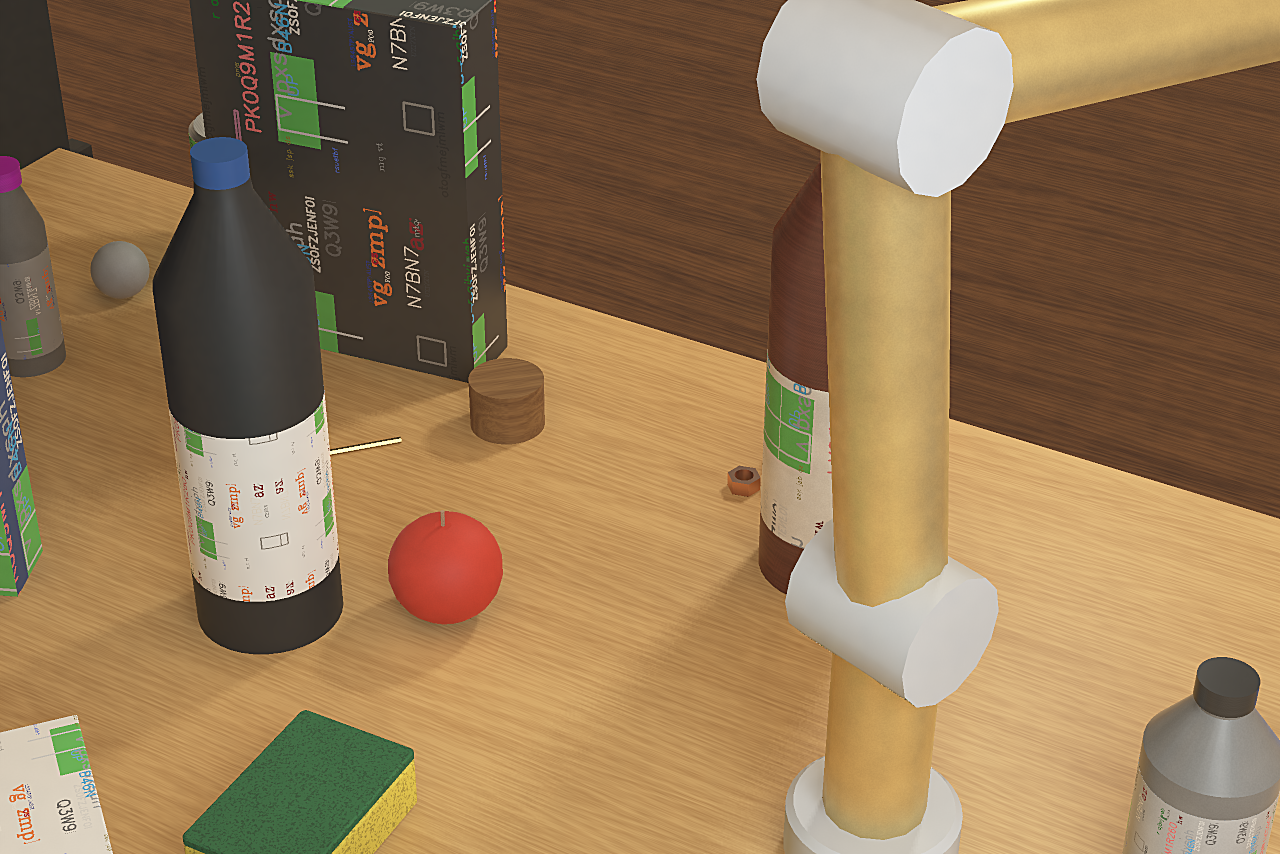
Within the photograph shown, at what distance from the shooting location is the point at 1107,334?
3323 mm

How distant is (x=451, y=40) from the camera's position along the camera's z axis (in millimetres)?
1408

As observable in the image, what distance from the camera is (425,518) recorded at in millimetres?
1319

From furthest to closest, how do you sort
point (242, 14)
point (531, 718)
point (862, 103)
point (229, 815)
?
point (242, 14) → point (531, 718) → point (229, 815) → point (862, 103)

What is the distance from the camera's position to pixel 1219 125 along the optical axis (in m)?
3.908

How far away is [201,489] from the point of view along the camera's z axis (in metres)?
1.250

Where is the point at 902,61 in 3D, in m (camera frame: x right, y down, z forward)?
(0.102, -0.142, 0.856)

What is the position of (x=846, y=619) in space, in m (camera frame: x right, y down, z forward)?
(0.099, 0.092, 1.060)

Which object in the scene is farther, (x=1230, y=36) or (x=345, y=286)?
(x=345, y=286)

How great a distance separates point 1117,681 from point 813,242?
1.045ft

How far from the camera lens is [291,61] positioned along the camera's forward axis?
1465mm

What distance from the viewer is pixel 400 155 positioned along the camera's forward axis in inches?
57.94

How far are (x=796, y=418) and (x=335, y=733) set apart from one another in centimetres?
32.1

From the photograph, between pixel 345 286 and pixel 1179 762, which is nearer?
pixel 1179 762

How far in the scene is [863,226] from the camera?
915mm

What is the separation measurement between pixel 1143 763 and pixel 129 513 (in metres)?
0.677

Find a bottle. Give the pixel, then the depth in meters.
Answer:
(248, 414), 1.214 meters

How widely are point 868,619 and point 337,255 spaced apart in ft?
2.036
